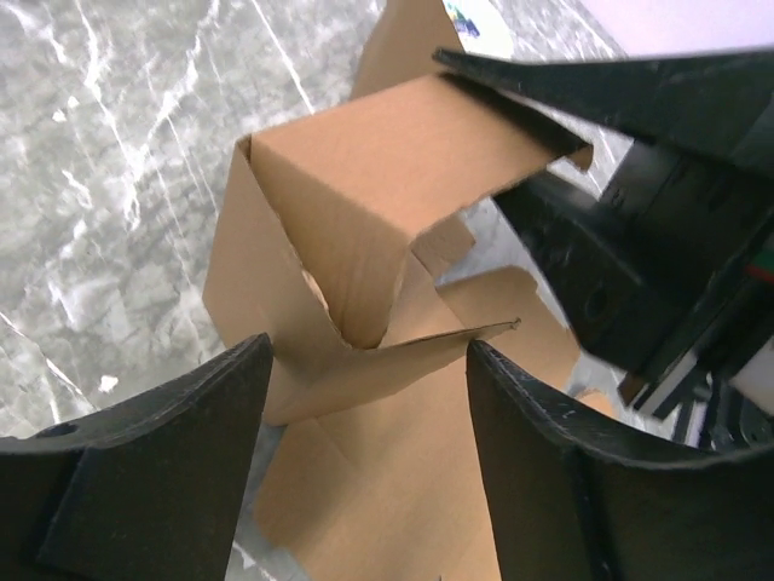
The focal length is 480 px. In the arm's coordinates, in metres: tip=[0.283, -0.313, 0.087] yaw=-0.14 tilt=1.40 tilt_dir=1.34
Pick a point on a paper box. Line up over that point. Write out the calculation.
Paper box: at (334, 193)
Where the gripper would land: (299, 403)
Gap right in the picture ≈ -0.029 m (measured parallel to the ground, though from here the point appears right of the landing spot)
Gap up in the picture ≈ 0.018 m
Picture right, in the arm's axes = (cos(yaw), sin(yaw)) = (cos(-0.14), sin(-0.14)) = (0.990, -0.140)
Picture up, in the arm's axes = (-sin(yaw), cos(yaw)) = (0.140, 0.990)
Move = gap right × picture right + gap up × picture up = -0.029 × (0.990, -0.140) + 0.018 × (0.140, 0.990) = (-0.026, 0.022) m
Goal = tip + move = (0.283, -0.313) + (-0.026, 0.022) = (0.257, -0.291) m
Length of the move = √((-0.026)² + 0.022²) = 0.034 m
Lined up before the move (within 0.02 m)? 0.034 ≥ 0.02, so no
